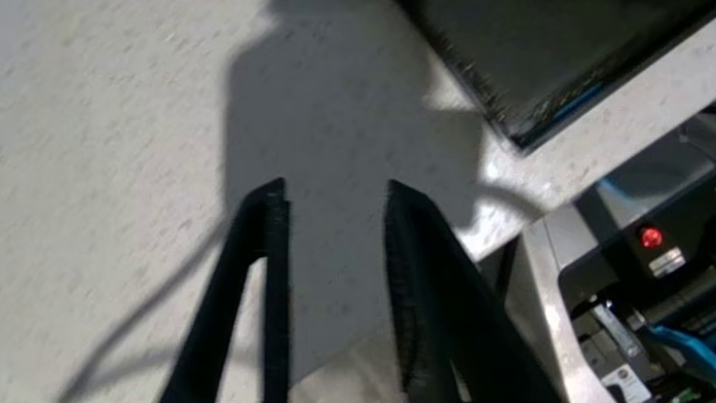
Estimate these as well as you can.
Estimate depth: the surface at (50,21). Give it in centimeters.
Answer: 35 centimetres
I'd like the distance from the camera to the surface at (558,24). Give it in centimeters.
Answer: 33 centimetres
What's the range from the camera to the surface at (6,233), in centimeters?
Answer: 36 centimetres
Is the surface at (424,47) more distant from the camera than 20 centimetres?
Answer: yes
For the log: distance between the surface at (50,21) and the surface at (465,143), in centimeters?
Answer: 23 centimetres
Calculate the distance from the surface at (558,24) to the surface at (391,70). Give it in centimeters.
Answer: 8 centimetres
